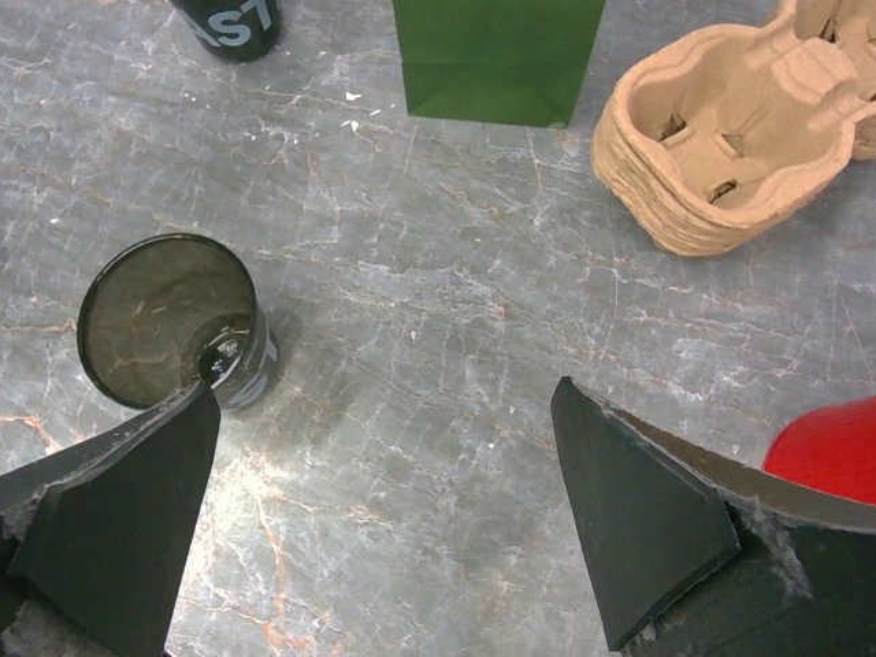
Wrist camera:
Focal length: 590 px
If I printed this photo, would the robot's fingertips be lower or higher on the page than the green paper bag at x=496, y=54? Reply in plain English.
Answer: In the photo, the robot's fingertips appear lower than the green paper bag at x=496, y=54.
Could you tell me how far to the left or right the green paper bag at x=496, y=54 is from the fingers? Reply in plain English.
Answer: Best guess: 6.3cm to the right.
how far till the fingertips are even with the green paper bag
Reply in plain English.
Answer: 25.7cm along the approach axis.
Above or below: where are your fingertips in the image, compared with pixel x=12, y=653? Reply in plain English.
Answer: The fingertips appear above pixel x=12, y=653 in the image.
